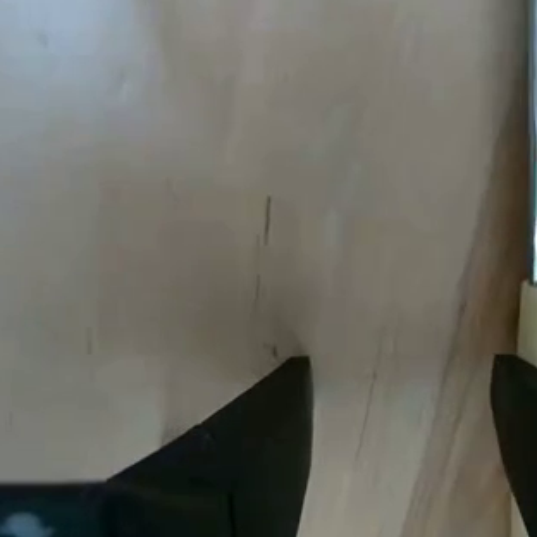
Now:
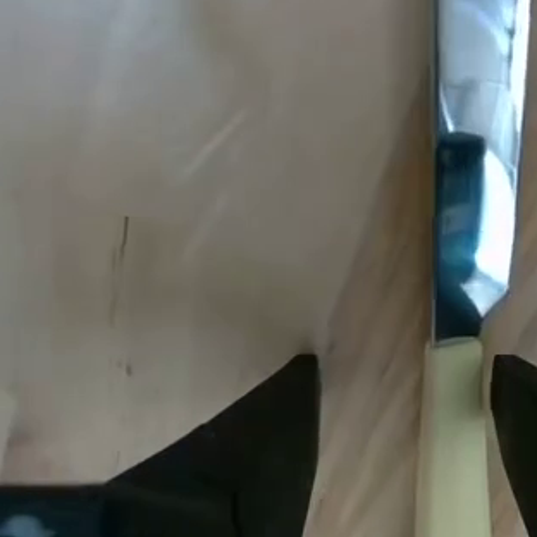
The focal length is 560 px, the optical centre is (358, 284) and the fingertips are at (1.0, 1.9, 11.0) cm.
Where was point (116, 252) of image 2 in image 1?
[260, 233]
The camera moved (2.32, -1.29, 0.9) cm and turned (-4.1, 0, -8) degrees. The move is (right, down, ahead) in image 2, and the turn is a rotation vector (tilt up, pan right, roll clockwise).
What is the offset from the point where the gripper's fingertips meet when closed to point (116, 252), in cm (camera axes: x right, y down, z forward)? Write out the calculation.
In image 1: (260, 233)
Lens distortion: small
Without the rotation = (260, 233) rotated by (4.1, 0, 8) degrees = (270, 179)
Shift in x = 270 - 116 = 154 px
Pixels from centre = 270 - 358 = -88 px
Depth = (focal length · move right - pixels from centre · move ahead) / shift = (560 · 2.32 - (-88) · 0.9) / 154 = (1299.2 - (-79.2)) / 154 = 1378.4 / 154 = 9.0 cm
Right of the camera = (x - centre x) · depth / focal length = (116 - 358) · 9.0 / 560 = -3.9 cm
Down from the camera = (y - centre y) · depth / focal length = (252 - 284) · 9.0 / 560 = -0.5 cm
Offset = (right, down, depth) - fingertips = (-3.9, -0.5, 9.0) - (1.0, 1.9, 11.0) = (-4.9, -2.4, -2.0) cm
Between the fingers? no
